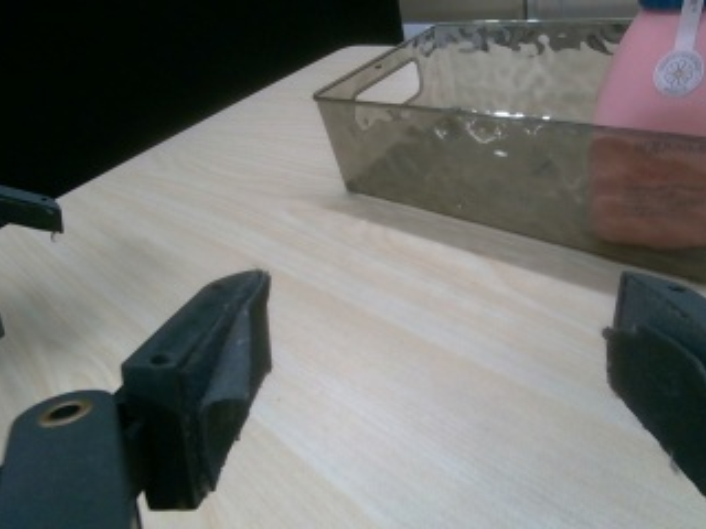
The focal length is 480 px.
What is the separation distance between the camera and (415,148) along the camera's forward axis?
0.290 metres

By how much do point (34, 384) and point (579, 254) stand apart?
0.323 meters

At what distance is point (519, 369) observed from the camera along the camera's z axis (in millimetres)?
212

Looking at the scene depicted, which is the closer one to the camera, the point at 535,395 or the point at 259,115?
the point at 535,395

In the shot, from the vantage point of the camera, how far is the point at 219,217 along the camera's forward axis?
399 millimetres

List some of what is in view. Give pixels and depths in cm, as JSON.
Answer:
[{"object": "bottle", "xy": [682, 122], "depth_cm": 18.7}]

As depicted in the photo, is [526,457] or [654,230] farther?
[654,230]

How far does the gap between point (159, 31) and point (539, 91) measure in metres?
0.906

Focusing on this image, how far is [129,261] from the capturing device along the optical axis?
0.381 metres

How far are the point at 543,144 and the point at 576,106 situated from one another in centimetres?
16.7

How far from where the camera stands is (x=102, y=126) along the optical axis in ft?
3.078

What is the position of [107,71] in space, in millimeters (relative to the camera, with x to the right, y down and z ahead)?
(-455, -360, 930)

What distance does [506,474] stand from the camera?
7.00 inches

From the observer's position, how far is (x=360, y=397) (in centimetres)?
22.4

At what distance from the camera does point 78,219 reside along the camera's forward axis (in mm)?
469

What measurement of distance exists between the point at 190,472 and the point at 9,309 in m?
0.377

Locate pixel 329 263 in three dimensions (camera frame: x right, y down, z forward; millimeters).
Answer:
(-14, -1, 311)

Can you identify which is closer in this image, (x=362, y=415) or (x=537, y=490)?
(x=537, y=490)
